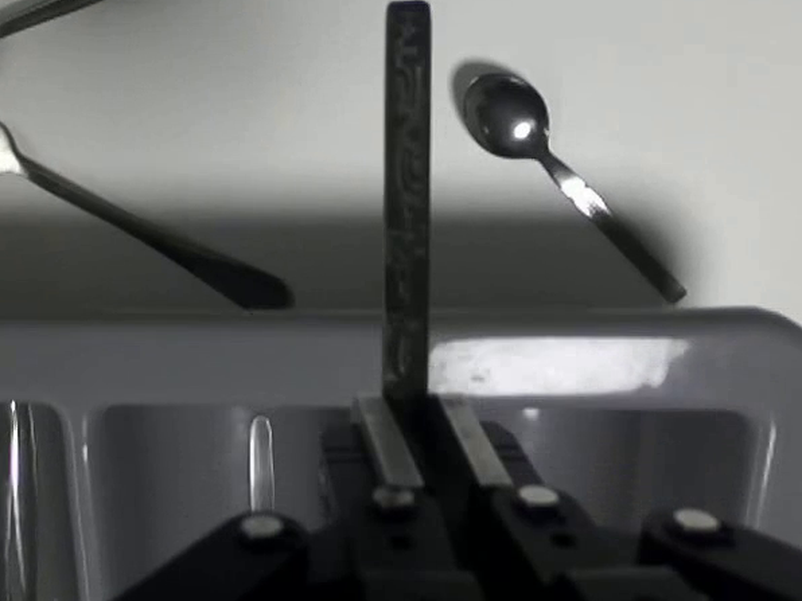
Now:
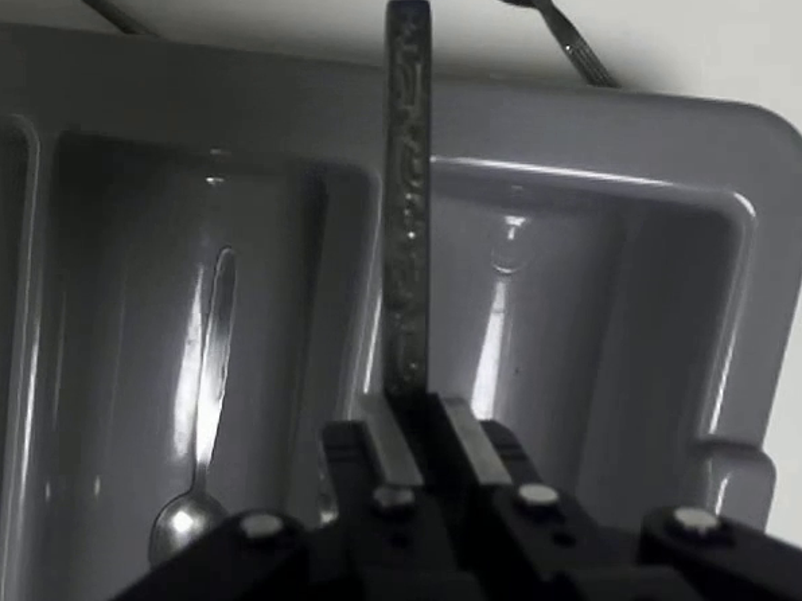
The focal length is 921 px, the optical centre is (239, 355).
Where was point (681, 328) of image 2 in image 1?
[707, 494]
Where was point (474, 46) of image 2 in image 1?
[480, 202]
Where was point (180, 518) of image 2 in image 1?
out of view
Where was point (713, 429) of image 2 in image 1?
out of view
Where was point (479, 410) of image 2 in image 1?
hidden
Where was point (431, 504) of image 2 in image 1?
on the gripper
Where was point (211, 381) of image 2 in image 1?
hidden
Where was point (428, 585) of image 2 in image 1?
on the gripper
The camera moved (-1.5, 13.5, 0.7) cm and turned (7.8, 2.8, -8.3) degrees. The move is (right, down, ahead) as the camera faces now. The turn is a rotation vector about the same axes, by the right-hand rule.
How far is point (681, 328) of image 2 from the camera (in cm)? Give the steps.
Match in image 1: (707, 494)
Lens distortion: small
Without the rotation = (707, 494) rotated by (-7.8, -2.8, 8.3) degrees = (633, 685)
Parallax in y = 685 − 328 = 357 px
Pixels from centre = 685 − 355 = 330 px
Depth = (focal length × move down − pixels from centre × move ahead) ÷ parallax = (921 × 13.5 − 330 × 0.7) ÷ 357 = (12433.5 − 231) ÷ 357 = 12202.5 ÷ 357 = 34.2 cm
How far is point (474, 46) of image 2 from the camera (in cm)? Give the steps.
Match in image 1: (480, 202)
Lens distortion: small
Without the rotation = (480, 202) rotated by (-7.8, -2.8, 8.3) degrees = (440, 362)
Parallax in y = 362 − 46 = 316 px
Pixels from centre = 362 − 355 = 7 px
Depth = (focal length × move down − pixels from centre × move ahead) ÷ parallax = (921 × 13.5 − 7 × 0.7) ÷ 316 = (12433.5 − 4.9) ÷ 316 = 12428.6 ÷ 316 = 39.3 cm
